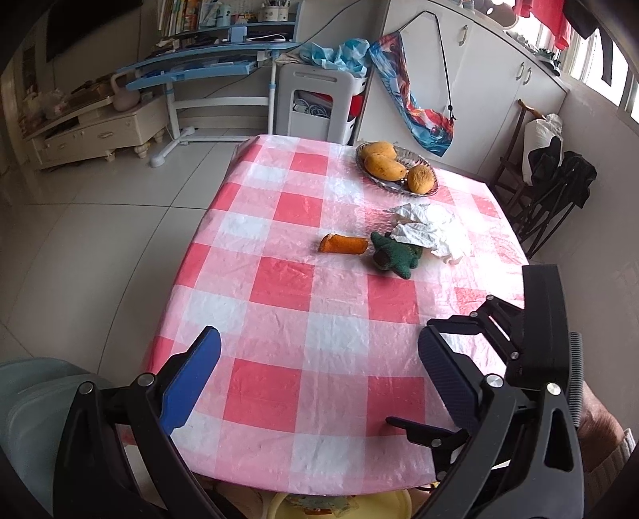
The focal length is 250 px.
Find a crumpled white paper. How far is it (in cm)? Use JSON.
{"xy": [431, 231], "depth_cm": 24.1}
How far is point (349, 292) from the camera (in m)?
0.24
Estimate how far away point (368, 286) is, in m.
0.25
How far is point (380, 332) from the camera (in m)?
0.21
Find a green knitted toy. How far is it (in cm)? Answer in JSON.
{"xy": [393, 257], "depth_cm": 24.3}
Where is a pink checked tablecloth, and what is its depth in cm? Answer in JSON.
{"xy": [279, 287], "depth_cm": 23.0}
